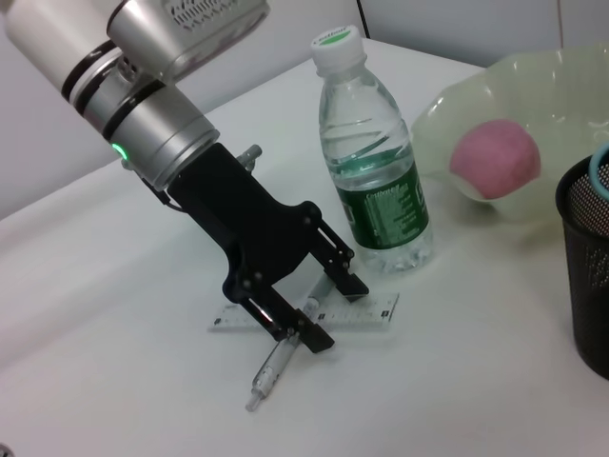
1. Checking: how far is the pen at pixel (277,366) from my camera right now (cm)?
39.0 cm.
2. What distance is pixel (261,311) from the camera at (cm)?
34.8 cm.
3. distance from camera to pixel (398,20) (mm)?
806 mm.
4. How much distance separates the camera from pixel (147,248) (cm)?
58.5 cm.
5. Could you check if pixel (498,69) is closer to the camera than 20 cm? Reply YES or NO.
NO.
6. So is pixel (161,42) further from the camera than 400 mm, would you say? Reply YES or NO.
NO.
